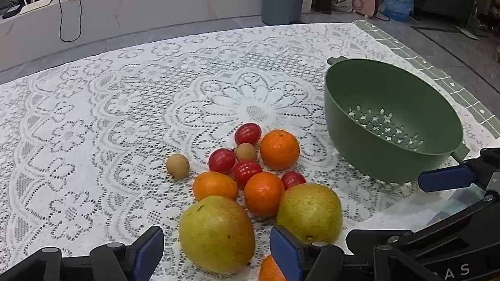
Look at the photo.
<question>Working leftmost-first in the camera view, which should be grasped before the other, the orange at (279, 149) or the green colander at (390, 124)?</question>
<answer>The orange.</answer>
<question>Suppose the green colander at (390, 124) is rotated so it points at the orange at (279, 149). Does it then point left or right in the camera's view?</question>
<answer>Left.</answer>
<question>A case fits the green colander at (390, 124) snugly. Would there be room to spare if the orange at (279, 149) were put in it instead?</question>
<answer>Yes.</answer>
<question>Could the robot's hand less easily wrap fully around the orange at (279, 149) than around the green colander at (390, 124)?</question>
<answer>No.</answer>
